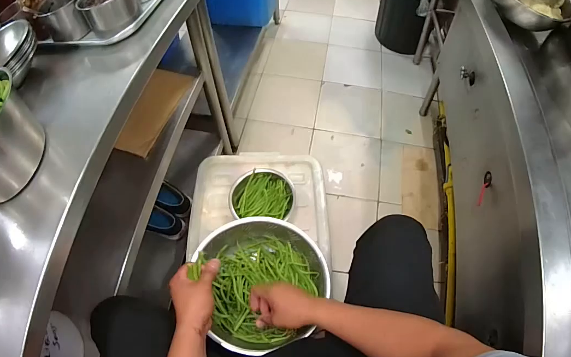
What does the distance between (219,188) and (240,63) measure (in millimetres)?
721

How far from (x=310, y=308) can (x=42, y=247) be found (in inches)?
17.36

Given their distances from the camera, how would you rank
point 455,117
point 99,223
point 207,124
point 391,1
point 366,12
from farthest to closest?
point 366,12, point 391,1, point 207,124, point 455,117, point 99,223

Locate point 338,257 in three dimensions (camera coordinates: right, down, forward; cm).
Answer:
(19.3, 29.4, 121.0)

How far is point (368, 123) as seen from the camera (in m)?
1.51

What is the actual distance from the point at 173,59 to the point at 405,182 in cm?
122.5

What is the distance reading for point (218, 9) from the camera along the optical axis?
1.57 meters

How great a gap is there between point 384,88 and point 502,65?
3.368ft

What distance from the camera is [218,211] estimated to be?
0.95m

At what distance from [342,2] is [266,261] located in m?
1.91

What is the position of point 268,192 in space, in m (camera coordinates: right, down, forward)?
(-0.046, 0.039, 0.912)

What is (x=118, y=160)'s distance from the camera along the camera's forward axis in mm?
814

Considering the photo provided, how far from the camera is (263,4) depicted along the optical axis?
1457 millimetres

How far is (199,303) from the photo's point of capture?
0.53m

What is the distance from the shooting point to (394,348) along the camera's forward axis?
450 millimetres

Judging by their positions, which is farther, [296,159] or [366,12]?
[366,12]

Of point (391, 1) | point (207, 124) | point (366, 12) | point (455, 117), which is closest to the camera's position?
point (455, 117)

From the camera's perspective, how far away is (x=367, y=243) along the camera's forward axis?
0.70 m

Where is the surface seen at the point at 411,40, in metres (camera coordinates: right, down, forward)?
(0.696, -0.748, 1.648)

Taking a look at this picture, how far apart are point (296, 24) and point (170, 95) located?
50.03 inches

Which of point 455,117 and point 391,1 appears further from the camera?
point 391,1

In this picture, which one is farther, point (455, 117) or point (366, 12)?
point (366, 12)

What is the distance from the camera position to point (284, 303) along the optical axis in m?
0.59
